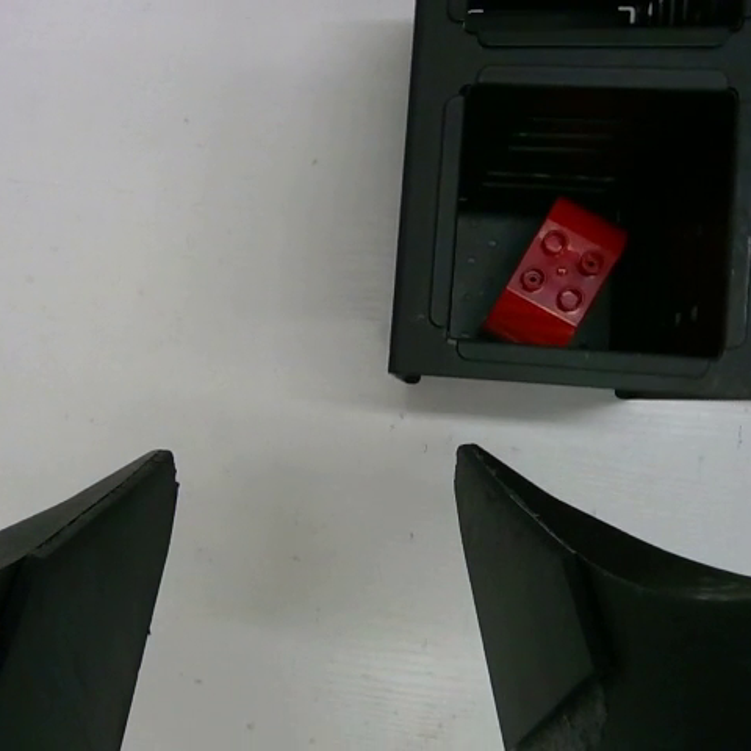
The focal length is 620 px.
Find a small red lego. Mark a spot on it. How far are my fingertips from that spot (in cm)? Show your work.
Where the fingertips would meet: pixel (314, 460), depth: about 14.9 cm
Small red lego: pixel (574, 251), depth: about 24.0 cm
Ahead = object depth - fingertip depth = 24.0 - 14.9 = 9.1 cm
Right of the fingertips: about 9.8 cm
Down from the fingertips: about -6.9 cm
Distance = sqrt(ahead^2 + right^2 + down^2) = sqrt(9.1^2 + 9.8^2 + (-6.9)^2) = 15.0 cm
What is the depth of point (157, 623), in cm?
32.5
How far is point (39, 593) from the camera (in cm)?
8.1
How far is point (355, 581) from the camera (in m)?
0.310
